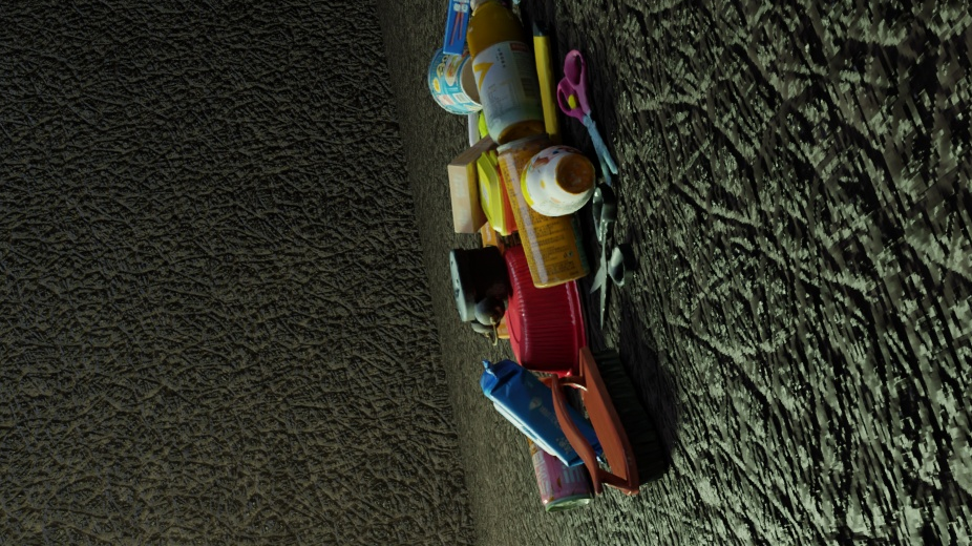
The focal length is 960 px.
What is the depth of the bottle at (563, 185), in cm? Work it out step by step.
Opposite edges: (521, 180), (595, 180)
Actual size across the line of sight: about 6.7 cm
Apparent size = 595 - 521 = 74 px
Depth = focal length * actual size / apparent size = 960 * 6.7 / 74 = 86.9 cm
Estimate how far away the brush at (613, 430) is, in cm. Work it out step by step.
Opposite edges: (580, 349), (649, 480)
Actual size across the line of sight: about 13.0 cm
Apparent size = sqrt((649 - 580)^2 + (480 - 349)^2) = 148 px
Depth = focal length * actual size / apparent size = 960 * 13.0 / 148 = 84.3 cm
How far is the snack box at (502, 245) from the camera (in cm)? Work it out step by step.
Opposite edges: (487, 221), (505, 339)
Actual size across the line of sight: about 14.6 cm
Apparent size = sqrt((505 - 487)^2 + (339 - 221)^2) = 119 px
Depth = focal length * actual size / apparent size = 960 * 14.6 / 119 = 117.8 cm
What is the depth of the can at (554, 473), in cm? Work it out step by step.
Opposite edges: (532, 441), (547, 510)
Actual size across the line of sight: about 8.4 cm
Apparent size = sqrt((547 - 532)^2 + (510 - 441)^2) = 71 px
Depth = focal length * actual size / apparent size = 960 * 8.4 / 71 = 113.6 cm
